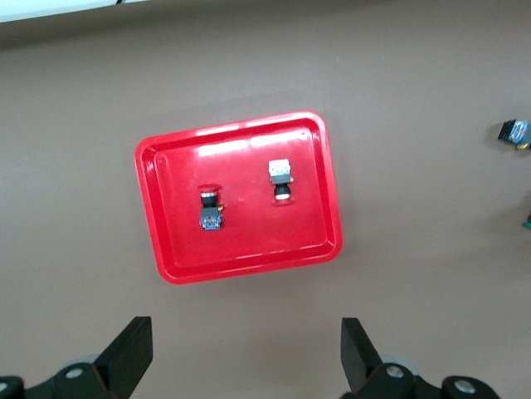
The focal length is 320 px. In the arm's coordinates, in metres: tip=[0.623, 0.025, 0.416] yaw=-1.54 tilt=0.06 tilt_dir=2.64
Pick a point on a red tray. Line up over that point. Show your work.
Red tray: at (250, 233)
Going straight down, the gripper lands at: (270, 203)
Offset right in the picture ≈ -0.038 m
Offset up in the picture ≈ -0.054 m
Picture right, in the arm's axes = (cos(yaw), sin(yaw)) = (cos(-1.54), sin(-1.54)) = (0.031, -1.000)
Picture up, in the arm's axes = (-sin(yaw), cos(yaw)) = (1.000, 0.031)
Move = offset right * picture right + offset up * picture up = -0.038 * (0.031, -1.000) + (-0.054) * (1.000, 0.031) = (-0.055, 0.036) m
New position = tip + move = (0.623, 0.025) + (-0.055, 0.036) = (0.568, 0.061) m
Distance to move = sqrt((-0.055)^2 + 0.036^2) = 0.066 m
Lined up before the move (within 0.02 m)? 0.066 >= 0.02, so no
